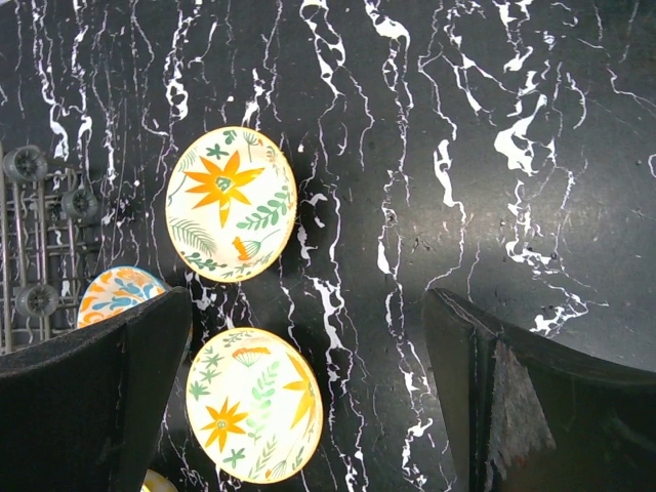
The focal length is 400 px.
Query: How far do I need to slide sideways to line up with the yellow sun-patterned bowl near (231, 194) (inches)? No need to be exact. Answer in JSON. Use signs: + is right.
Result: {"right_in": -3}
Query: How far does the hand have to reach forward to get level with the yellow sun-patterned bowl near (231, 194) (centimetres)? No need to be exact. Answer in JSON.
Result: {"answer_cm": 19}
